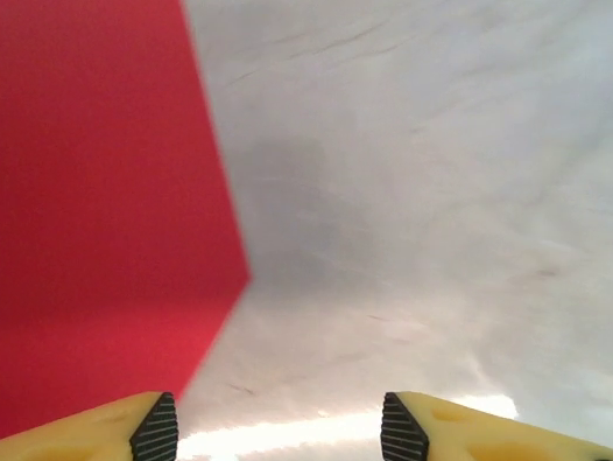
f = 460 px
### What depth does the camera see the paper near (60,194) at in cm? No need to be exact.
13 centimetres

### At what distance from the camera does point (134,420) appear in cm? No need to be exact.
7 centimetres

### How much is the distance from the paper near (60,194) to point (577,212) in cm? No need to be exact.
15 centimetres

### Give the depth of point (603,20) relative to the camera. In cm, please. No need to be exact.
13 centimetres

### Check: point (337,210) nearer than 30 centimetres to camera?
yes

### Tell me the distance between the camera and point (14,376). In cm, please. No need to be exact.
13 centimetres

### How far is point (188,167) from me, looking through this camera in cm? No need to be exact.
13 centimetres

### Give me the depth of point (212,460). In cm, please. No need to be exact.
14 centimetres

